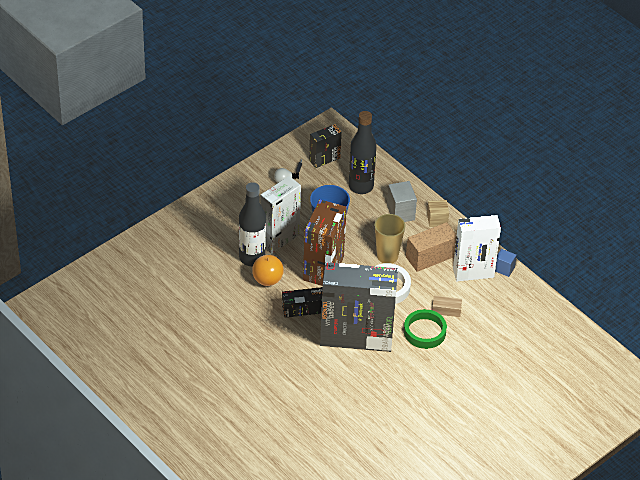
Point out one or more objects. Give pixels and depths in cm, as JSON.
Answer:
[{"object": "cup", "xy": [389, 237], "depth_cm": 474.9}, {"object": "bottle", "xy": [362, 156], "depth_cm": 488.1}]

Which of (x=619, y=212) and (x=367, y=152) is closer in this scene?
(x=367, y=152)

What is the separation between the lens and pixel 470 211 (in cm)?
622.9

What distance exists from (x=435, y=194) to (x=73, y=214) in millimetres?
1555

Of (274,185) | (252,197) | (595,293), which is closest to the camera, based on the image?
(252,197)

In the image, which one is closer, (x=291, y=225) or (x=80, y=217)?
(x=291, y=225)

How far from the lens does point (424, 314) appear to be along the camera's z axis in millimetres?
4713

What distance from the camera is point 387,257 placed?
15.784 ft

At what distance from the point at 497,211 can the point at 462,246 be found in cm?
153.6

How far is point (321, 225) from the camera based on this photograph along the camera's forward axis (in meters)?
4.67

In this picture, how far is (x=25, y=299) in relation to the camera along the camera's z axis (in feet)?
15.53

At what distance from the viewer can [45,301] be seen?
15.518 feet

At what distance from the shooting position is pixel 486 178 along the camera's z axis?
632.1 cm

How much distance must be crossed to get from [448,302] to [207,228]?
59.6cm

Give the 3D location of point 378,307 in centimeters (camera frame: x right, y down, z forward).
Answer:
(12.6, 14.5, 455.0)

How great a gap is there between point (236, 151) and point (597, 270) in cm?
114.4

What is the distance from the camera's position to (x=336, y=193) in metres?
4.87

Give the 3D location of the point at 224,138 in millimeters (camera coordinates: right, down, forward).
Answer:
(-289, -307, 6403)
